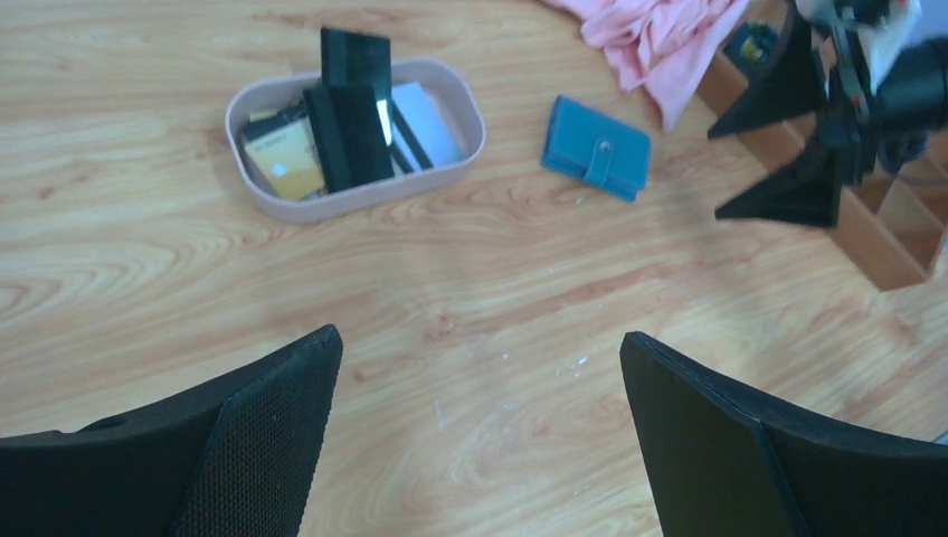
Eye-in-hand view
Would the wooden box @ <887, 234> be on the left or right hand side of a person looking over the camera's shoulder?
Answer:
right
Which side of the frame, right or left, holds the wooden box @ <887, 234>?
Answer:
right
